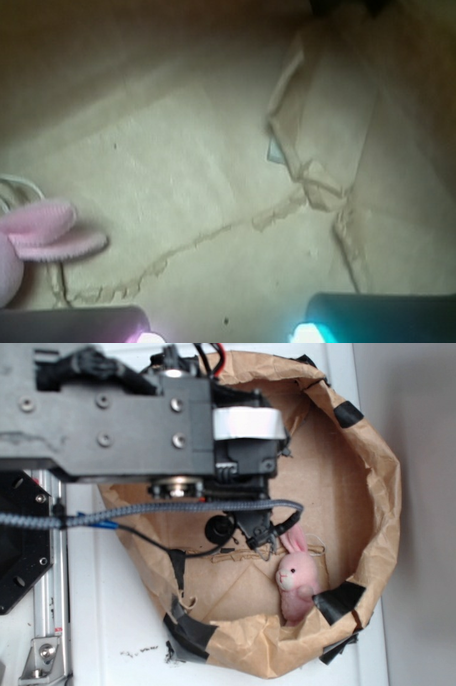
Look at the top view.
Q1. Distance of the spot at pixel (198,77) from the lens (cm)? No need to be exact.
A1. Around 18 cm

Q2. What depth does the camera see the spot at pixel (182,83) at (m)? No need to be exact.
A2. Around 0.18 m

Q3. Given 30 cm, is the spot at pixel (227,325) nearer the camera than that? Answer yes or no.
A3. Yes

